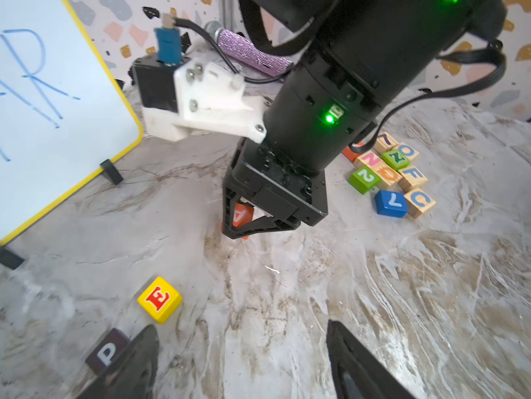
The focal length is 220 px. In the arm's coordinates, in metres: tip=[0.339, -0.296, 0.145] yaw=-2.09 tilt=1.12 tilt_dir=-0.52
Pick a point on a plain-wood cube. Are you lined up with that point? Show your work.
Plain-wood cube: pixel (387, 143)
Spot straight below the gripper: (243, 363)
Offset right in the picture ~ 0.226 m
Offset up in the picture ~ 0.270 m
Picture right, in the arm's axes = (cos(yaw), sin(yaw)) = (cos(-2.09), sin(-2.09)) = (-0.496, -0.868)
Picture up, in the arm's axes = (-sin(yaw), cos(yaw)) = (0.868, -0.496)
Move = offset right * picture right + offset up * picture up = 0.226 * (-0.496, -0.868) + 0.270 * (0.868, -0.496) = (0.122, -0.330) m
Target = tip + move = (0.339, -0.296) + (0.122, -0.330) = (0.461, -0.626) m
Length of the move = sqrt(0.122**2 + (-0.330)**2) = 0.352 m
Lined up (within 0.02 m)? 0.352 >= 0.02, so no
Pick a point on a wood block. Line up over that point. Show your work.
Wood block: pixel (420, 201)
Spot straight below the gripper: (243, 363)
Offset right in the picture ~ 0.230 m
Offset up in the picture ~ 0.164 m
Picture right, in the arm's axes = (cos(yaw), sin(yaw)) = (cos(-2.09), sin(-2.09)) = (-0.496, -0.868)
Picture up, in the arm's axes = (-sin(yaw), cos(yaw)) = (0.868, -0.496)
Move = offset right * picture right + offset up * picture up = 0.230 * (-0.496, -0.868) + 0.164 * (0.868, -0.496) = (0.028, -0.281) m
Target = tip + move = (0.339, -0.296) + (0.028, -0.281) = (0.367, -0.577) m
Length of the move = sqrt(0.028**2 + (-0.281)**2) = 0.282 m
Already lined up (within 0.02 m)? 0.282 >= 0.02, so no
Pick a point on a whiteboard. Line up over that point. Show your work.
Whiteboard: pixel (33, 115)
Spot straight below the gripper: (243, 363)
Offset right in the picture ~ -0.226 m
Offset up in the picture ~ 0.200 m
Picture right, in the arm's axes = (cos(yaw), sin(yaw)) = (cos(-2.09), sin(-2.09)) = (-0.496, -0.868)
Picture up, in the arm's axes = (-sin(yaw), cos(yaw)) = (0.868, -0.496)
Move = offset right * picture right + offset up * picture up = -0.226 * (-0.496, -0.868) + 0.200 * (0.868, -0.496) = (0.286, 0.097) m
Target = tip + move = (0.339, -0.296) + (0.286, 0.097) = (0.625, -0.199) m
Length of the move = sqrt(0.286**2 + 0.097**2) = 0.302 m
Already lined up (within 0.02 m)? 0.302 >= 0.02, so no
